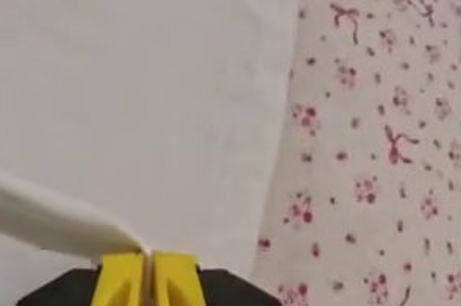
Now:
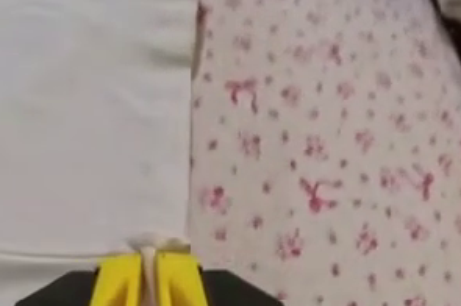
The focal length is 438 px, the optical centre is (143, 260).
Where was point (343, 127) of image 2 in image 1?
[426, 88]
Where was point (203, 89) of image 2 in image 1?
[309, 2]
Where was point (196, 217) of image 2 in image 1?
[289, 131]
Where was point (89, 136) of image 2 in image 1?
[189, 9]
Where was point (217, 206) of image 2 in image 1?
[308, 127]
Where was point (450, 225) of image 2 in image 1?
out of view
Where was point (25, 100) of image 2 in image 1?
out of view
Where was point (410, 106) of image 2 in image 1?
out of view
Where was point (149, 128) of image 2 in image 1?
[252, 22]
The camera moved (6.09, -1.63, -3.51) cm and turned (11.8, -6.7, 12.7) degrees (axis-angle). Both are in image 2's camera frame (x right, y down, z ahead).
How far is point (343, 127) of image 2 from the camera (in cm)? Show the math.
Match in image 1: (426, 88)
Lens distortion: too large to triangulate
Depth: about 30.2 cm
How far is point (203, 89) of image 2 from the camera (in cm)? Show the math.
Match in image 1: (309, 2)
Lens distortion: too large to triangulate
Depth: about 30.0 cm
